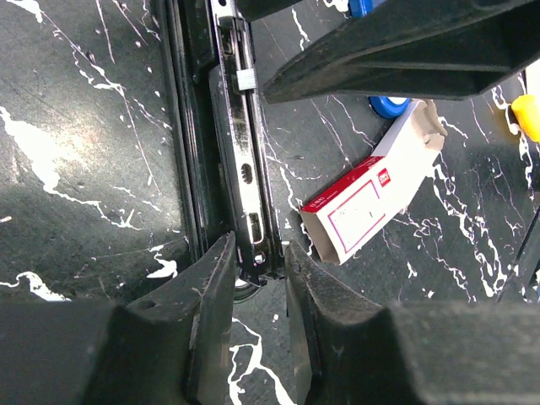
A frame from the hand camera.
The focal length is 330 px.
how wide would u say the red-and-white box at (359, 204) is Answer: 4.3 centimeters
How far back from the lens is the red-and-white box at (359, 204)? Answer: 19.5 centimeters
